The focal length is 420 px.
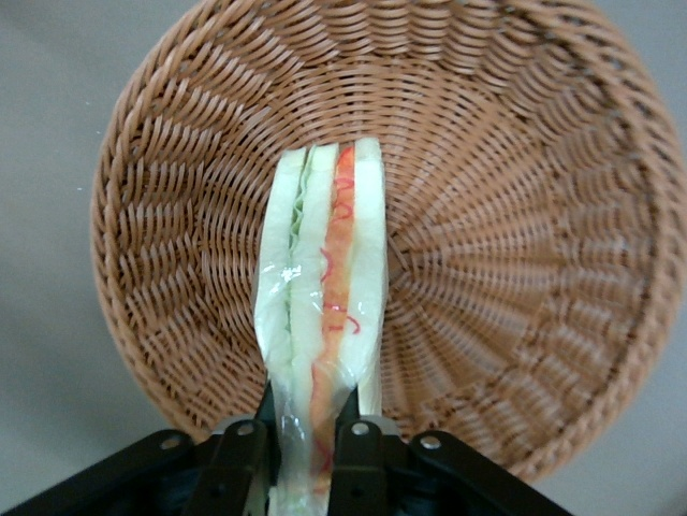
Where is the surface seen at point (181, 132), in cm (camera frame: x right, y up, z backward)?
(-8.6, 6.9, -21.8)

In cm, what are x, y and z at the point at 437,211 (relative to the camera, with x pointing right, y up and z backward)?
(5.1, 2.9, -23.5)

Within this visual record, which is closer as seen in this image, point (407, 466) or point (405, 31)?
point (407, 466)

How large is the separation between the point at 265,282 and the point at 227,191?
11.7 centimetres

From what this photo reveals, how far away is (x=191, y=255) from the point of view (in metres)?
0.26

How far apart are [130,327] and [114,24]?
0.568 feet

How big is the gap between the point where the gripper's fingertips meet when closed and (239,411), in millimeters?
116

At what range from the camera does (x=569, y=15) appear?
170 millimetres

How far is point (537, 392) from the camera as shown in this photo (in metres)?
0.24

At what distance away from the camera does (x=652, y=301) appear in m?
0.20

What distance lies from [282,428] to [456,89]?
0.19 meters

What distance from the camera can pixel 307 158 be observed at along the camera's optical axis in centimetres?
17.0

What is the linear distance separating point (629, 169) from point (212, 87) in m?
0.20

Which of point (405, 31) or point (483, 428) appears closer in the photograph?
point (405, 31)

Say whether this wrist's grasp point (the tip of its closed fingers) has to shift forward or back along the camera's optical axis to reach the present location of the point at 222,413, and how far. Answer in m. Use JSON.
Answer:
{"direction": "forward", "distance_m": 0.089}

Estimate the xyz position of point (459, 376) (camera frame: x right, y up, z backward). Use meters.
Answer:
(0.071, -0.071, -0.261)

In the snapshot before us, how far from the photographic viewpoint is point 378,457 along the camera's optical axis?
10.3cm

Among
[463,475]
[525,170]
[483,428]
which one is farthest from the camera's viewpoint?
[483,428]

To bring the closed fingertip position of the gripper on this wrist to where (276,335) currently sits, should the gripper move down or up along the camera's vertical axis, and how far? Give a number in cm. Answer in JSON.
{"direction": "up", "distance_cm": 2.8}

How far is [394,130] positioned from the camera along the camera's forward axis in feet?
0.75

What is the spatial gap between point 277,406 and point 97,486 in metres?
0.06

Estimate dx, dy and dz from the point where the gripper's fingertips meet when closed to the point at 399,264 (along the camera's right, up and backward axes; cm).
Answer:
(4.4, 5.2, -8.2)

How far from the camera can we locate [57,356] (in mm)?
298

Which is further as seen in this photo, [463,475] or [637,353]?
[637,353]

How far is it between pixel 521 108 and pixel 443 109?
0.04 metres

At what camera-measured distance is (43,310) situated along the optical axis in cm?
28.9

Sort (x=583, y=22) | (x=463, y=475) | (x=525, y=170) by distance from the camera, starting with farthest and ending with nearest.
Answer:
1. (x=525, y=170)
2. (x=583, y=22)
3. (x=463, y=475)
